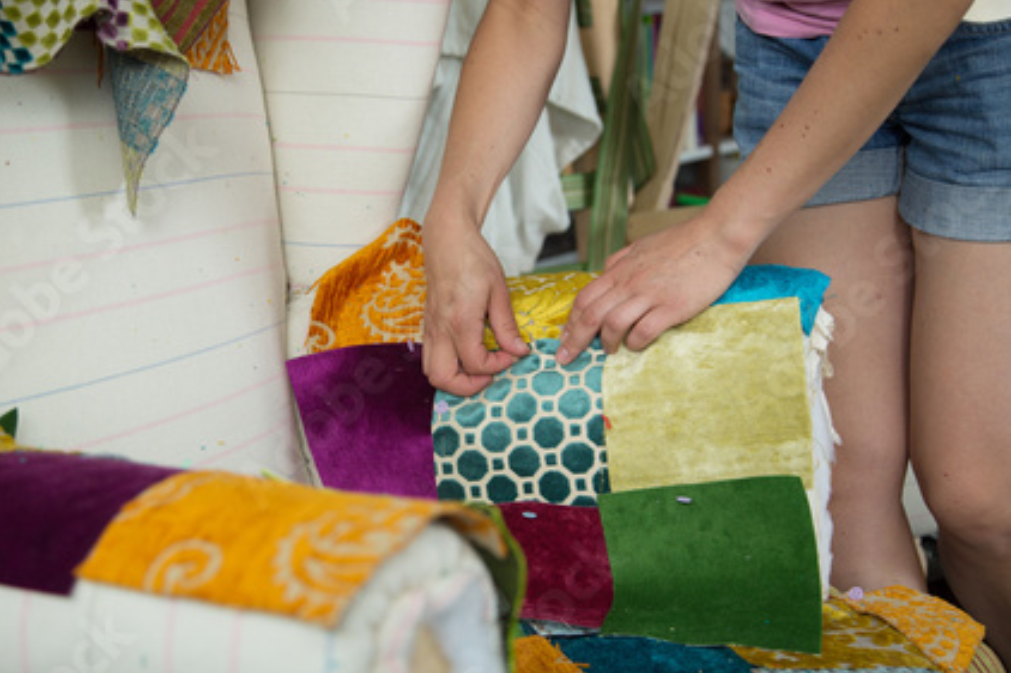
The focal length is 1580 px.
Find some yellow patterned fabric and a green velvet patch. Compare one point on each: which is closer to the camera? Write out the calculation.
Yellow patterned fabric: pixel (264, 540), depth ≈ 81.7 cm
Green velvet patch: pixel (715, 564), depth ≈ 109.5 cm
Comparison: 81.7 < 109.5
Closer to the camera: yellow patterned fabric
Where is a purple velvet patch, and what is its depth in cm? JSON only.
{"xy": [8, 516], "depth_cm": 88.0}
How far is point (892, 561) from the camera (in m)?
1.40
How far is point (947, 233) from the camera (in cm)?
128.1
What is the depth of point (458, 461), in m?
1.16
